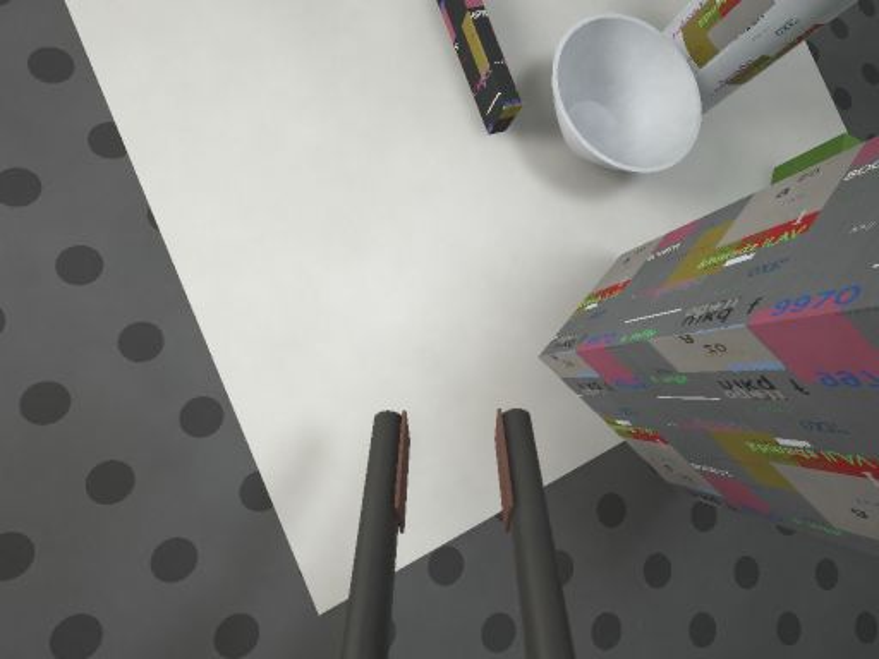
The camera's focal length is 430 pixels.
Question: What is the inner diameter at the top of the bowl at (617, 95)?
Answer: 3 in

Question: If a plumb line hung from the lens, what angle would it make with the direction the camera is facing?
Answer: 16 degrees

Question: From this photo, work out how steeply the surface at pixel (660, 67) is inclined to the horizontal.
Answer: 58 degrees

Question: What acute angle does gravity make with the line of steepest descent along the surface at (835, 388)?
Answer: 0 degrees

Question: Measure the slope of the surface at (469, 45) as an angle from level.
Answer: 89 degrees

